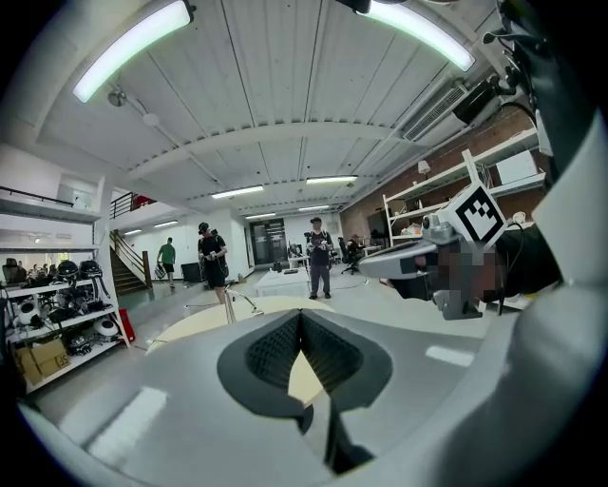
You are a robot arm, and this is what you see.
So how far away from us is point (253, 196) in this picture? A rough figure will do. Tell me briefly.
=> 4.5 m or so.
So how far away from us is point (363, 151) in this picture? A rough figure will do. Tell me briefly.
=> 2.7 m or so.
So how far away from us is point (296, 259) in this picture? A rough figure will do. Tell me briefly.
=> 4.3 m or so.
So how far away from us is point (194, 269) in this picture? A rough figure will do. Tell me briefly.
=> 4.2 m or so.
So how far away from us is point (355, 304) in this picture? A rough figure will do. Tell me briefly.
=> 2.3 m or so.
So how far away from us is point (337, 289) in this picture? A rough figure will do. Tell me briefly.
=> 3.2 m or so.
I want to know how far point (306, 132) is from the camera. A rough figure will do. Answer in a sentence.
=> Point (306, 132) sits about 1.8 m away.
